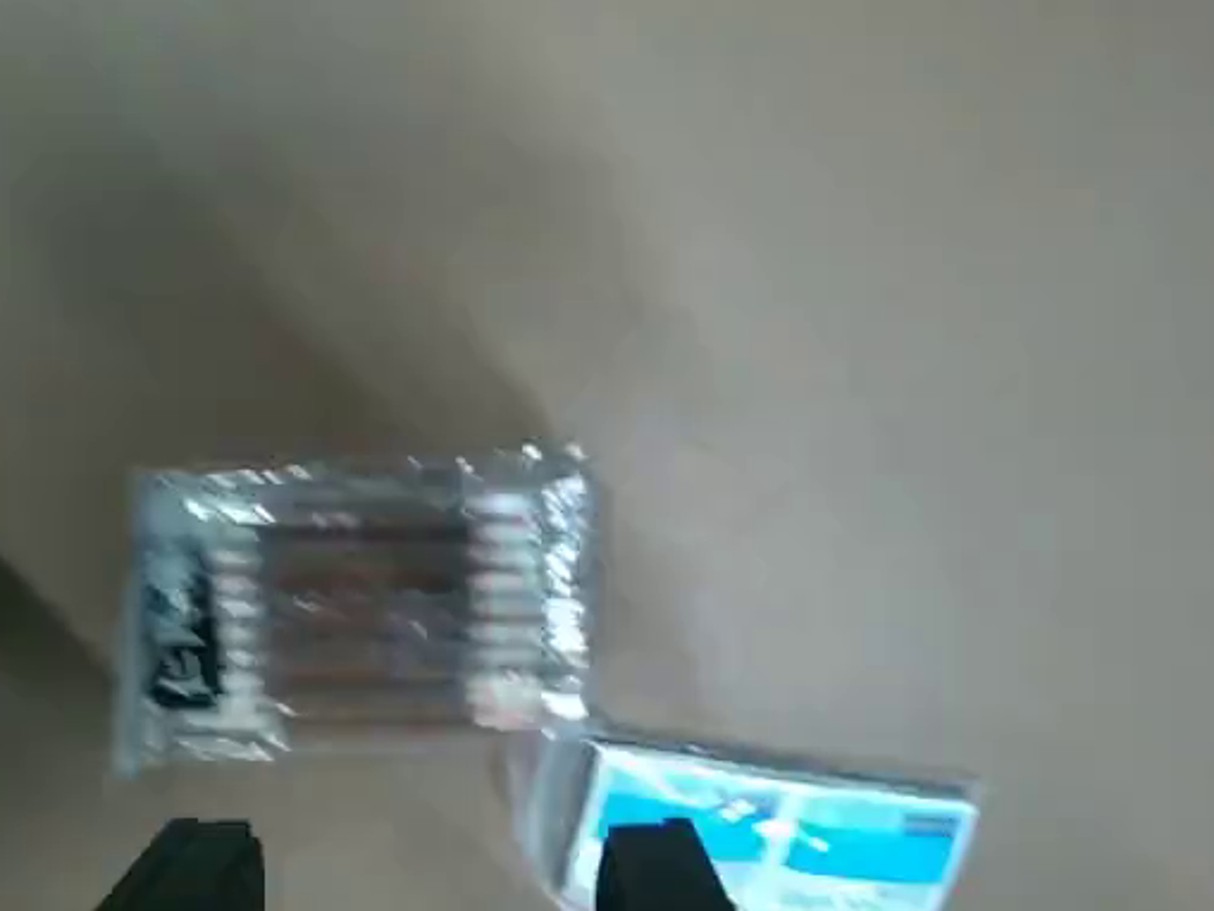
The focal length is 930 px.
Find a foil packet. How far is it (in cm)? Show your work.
Location: (413, 592)
Endpoints: (125, 623), (589, 590)
Size in the image = √((589 − 125)² + (623 − 590)²) = 465 px
Physical size ≈ 11.0 cm
Distance = focal length × physical size ÷ size in the image = 930 × 11.0 ÷ 465 = 22.0 cm
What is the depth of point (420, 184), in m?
0.195
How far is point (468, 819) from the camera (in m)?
0.236
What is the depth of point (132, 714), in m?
0.226
